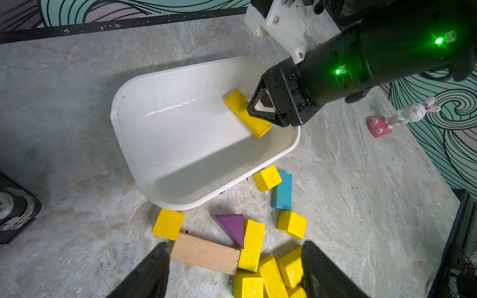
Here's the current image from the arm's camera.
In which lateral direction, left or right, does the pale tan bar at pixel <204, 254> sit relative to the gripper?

Left.

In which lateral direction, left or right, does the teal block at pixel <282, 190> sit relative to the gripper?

Right.

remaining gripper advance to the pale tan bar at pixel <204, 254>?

Approx. 76mm.

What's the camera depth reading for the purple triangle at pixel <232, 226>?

Approx. 226mm.

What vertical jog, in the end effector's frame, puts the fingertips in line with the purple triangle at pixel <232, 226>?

98mm down.

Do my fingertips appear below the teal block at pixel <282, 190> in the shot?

Yes.

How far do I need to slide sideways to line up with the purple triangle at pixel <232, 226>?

4mm to the left.

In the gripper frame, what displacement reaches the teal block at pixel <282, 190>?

80mm to the right, 94mm down, 162mm forward.

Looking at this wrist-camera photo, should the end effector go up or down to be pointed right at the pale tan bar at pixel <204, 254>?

Down.

